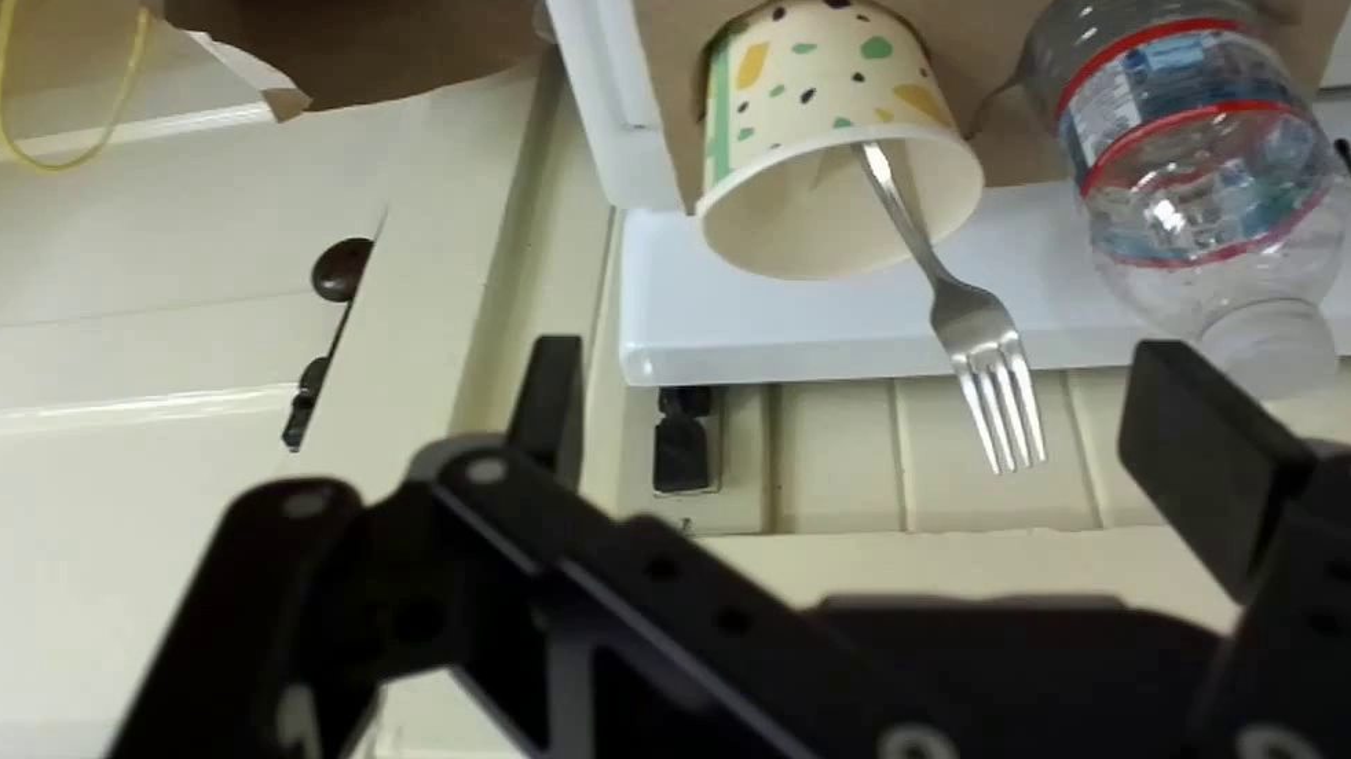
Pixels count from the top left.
1. To crop the bottle at pixel (x=1218, y=193) out of this picture while leaving the patterned paper cup in, which edge, right or left, should the crop come from?
right
2. From the camera's perspective, is 'to the left of the bottle at pixel (x=1218, y=193)' a wrong description of where the patterned paper cup is?
no
